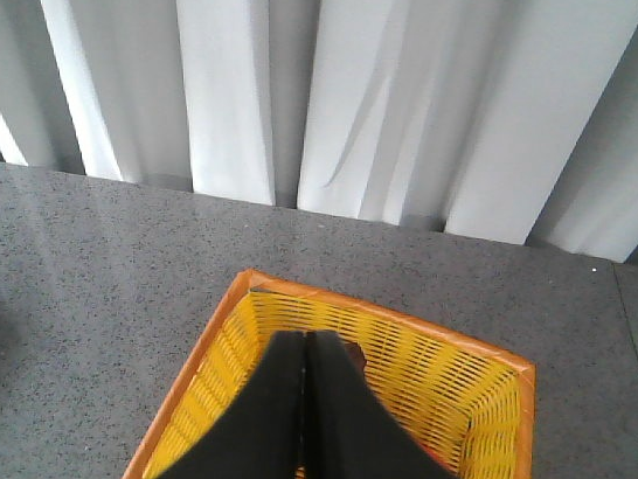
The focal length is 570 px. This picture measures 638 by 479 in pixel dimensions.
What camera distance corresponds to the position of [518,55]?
511 millimetres

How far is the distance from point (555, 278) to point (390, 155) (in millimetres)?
240

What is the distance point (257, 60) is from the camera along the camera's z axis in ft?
1.75

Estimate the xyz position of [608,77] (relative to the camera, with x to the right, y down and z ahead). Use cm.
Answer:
(24.7, -13.8, 50.1)

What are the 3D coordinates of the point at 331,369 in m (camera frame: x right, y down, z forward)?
(0.002, 0.021, 0.094)

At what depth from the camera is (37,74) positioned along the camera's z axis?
0.64 metres

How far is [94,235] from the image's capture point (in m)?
0.65

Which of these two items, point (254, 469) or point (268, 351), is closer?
point (254, 469)

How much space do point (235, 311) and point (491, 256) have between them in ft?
1.06

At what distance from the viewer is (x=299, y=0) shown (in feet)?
1.70

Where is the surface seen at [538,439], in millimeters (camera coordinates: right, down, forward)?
(203, 186, 546)

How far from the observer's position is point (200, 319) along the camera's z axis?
59.1 centimetres

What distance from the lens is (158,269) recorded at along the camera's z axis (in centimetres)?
62.4

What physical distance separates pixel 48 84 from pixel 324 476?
0.68 meters

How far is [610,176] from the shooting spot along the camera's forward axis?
2.007 feet

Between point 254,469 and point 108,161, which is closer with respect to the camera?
point 254,469

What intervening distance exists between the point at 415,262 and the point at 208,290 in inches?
9.33

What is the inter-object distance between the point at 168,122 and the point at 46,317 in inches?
9.90

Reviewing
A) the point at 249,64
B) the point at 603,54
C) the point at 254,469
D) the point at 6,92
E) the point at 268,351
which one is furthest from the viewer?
the point at 6,92

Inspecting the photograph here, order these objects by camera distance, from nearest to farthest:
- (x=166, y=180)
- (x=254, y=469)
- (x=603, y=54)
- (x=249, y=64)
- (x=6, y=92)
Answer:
(x=254, y=469) < (x=603, y=54) < (x=249, y=64) < (x=6, y=92) < (x=166, y=180)

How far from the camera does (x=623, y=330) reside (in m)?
0.64

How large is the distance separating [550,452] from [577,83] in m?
0.33

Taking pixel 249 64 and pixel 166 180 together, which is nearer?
pixel 249 64
